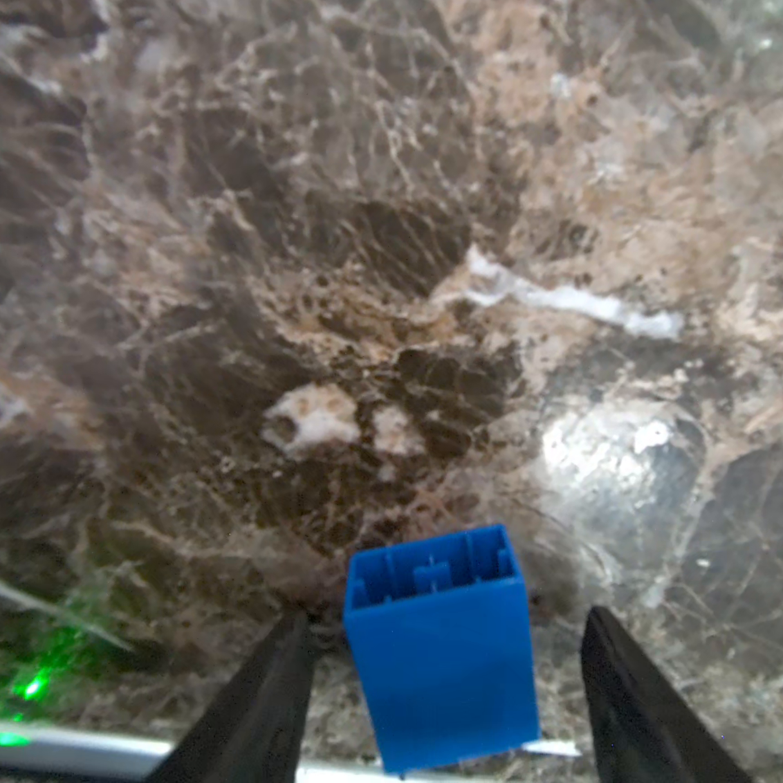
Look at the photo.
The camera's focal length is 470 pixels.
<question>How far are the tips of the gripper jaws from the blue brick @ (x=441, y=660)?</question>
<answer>12 mm</answer>
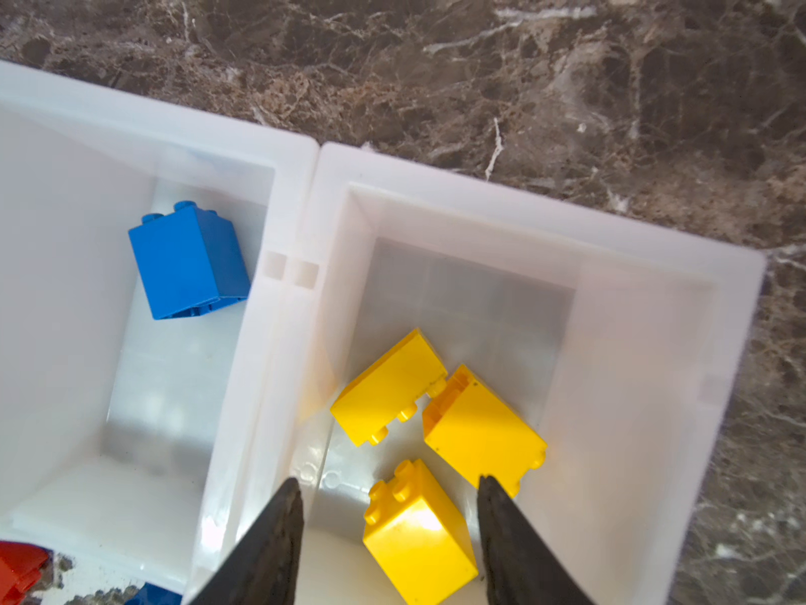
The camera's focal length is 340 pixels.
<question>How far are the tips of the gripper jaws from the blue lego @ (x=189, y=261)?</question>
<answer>117 mm</answer>
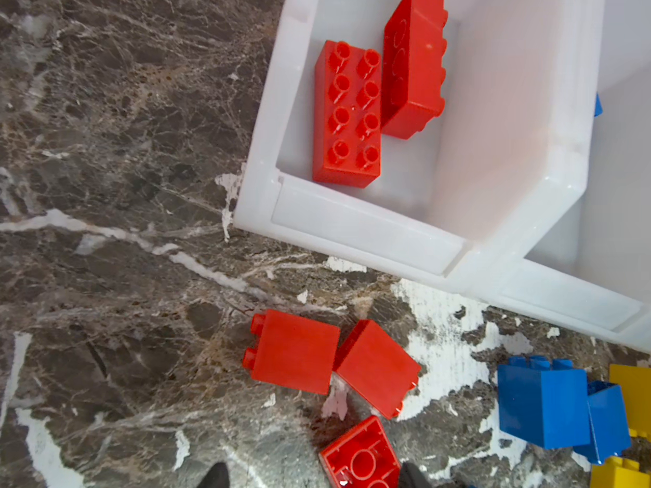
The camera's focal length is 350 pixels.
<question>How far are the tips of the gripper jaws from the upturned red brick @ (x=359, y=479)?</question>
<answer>89 mm</answer>
